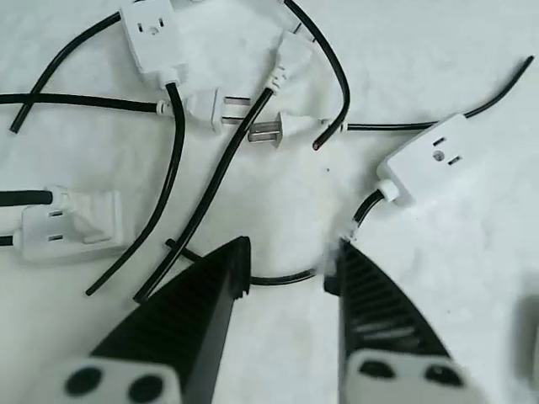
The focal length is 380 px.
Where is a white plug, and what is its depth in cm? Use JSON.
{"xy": [148, 21], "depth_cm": 21.6}
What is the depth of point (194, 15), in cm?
24.0
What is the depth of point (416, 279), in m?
0.190
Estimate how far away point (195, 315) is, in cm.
9.8
